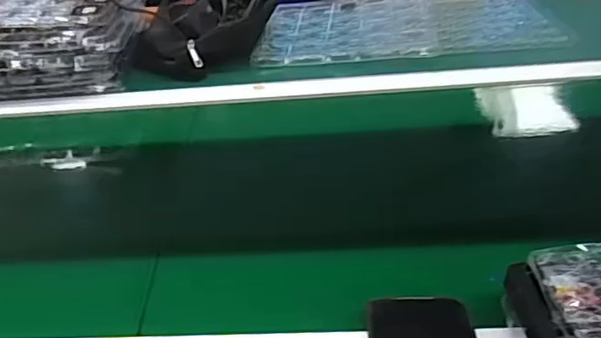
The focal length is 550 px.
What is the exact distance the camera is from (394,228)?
81.8cm

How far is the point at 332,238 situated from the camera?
2.838ft

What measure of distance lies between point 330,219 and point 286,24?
1.203 ft

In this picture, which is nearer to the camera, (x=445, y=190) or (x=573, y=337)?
(x=573, y=337)

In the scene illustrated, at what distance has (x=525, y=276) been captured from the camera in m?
0.414

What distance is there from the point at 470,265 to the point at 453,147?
0.162 meters

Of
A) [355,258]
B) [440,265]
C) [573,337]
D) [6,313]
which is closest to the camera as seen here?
[573,337]

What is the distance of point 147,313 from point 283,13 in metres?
0.596

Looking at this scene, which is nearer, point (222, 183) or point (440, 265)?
point (440, 265)

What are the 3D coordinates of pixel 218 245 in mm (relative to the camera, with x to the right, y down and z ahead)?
(-139, 130, 908)

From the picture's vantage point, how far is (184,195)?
35.92 inches

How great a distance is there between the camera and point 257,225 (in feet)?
2.976

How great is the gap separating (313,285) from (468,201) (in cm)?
26.8

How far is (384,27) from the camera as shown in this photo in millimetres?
927

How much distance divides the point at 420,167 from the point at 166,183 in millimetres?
412

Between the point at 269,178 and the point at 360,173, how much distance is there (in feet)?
0.507

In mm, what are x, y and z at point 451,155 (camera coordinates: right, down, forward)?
(206, -18, 776)

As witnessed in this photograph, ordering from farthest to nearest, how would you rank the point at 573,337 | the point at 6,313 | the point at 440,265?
the point at 6,313 > the point at 440,265 > the point at 573,337

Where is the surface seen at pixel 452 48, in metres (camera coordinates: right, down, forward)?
(0.230, -0.184, 0.870)

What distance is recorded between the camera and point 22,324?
990 millimetres

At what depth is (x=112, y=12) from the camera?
2.562 feet

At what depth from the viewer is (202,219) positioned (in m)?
0.912

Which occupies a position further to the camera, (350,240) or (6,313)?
(6,313)
